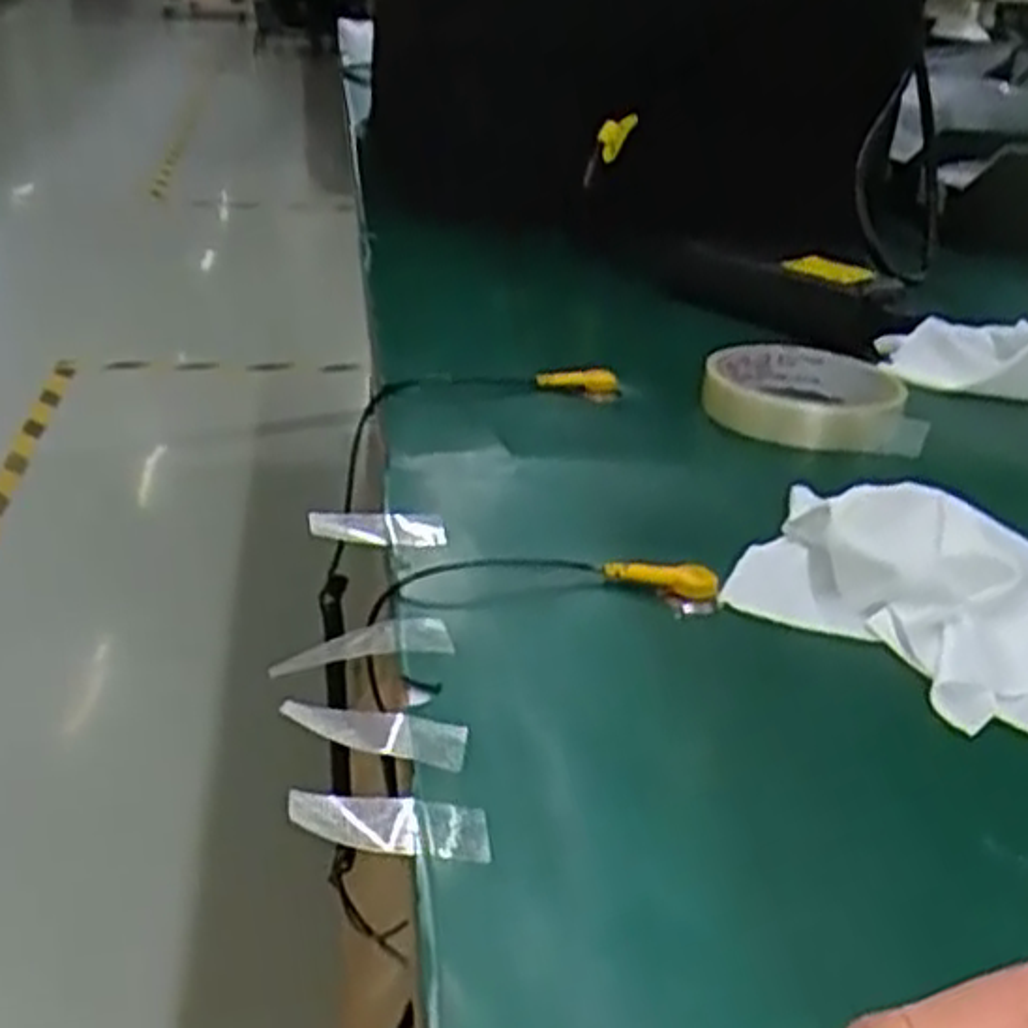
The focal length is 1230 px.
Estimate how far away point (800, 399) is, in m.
0.603
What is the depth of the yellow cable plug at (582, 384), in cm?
63.3
